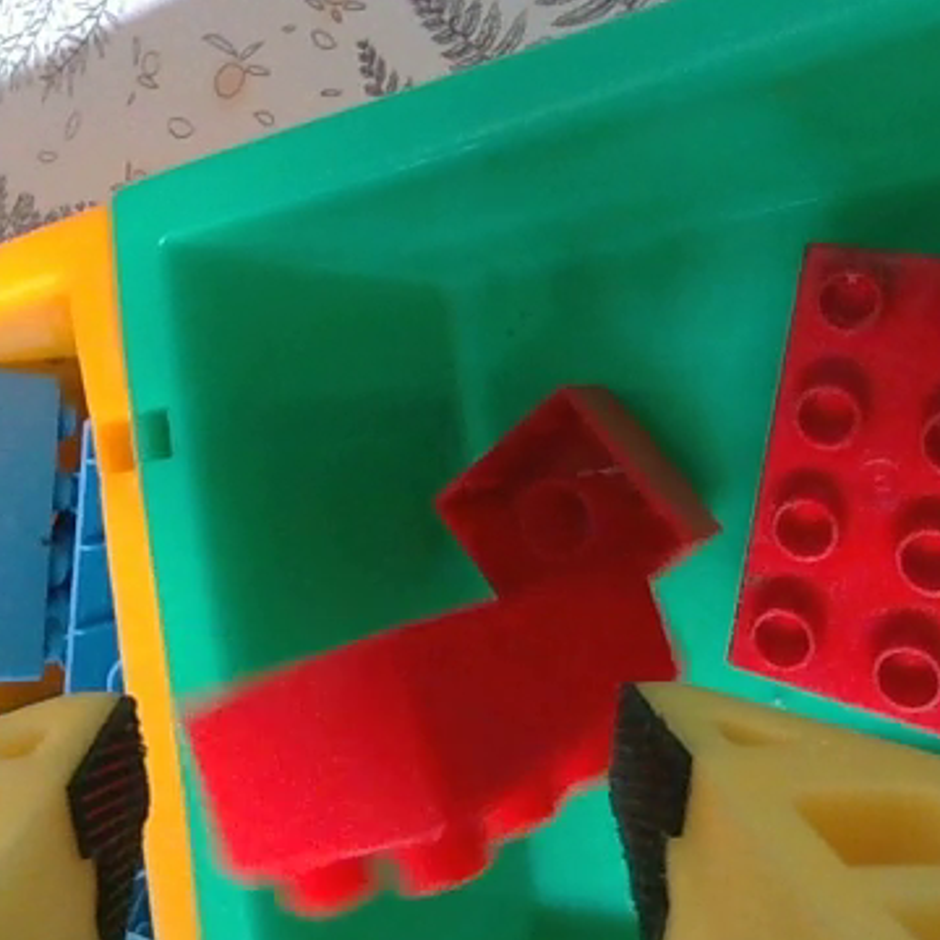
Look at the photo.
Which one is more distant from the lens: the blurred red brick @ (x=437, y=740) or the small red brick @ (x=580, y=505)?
The farther one is the small red brick.
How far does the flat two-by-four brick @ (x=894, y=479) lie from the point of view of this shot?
The camera is 13.7 cm from the flat two-by-four brick @ (x=894, y=479).
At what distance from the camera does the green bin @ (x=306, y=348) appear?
15.5 cm, roughly.
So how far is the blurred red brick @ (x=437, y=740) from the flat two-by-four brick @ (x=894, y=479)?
Just about 7.8 cm.
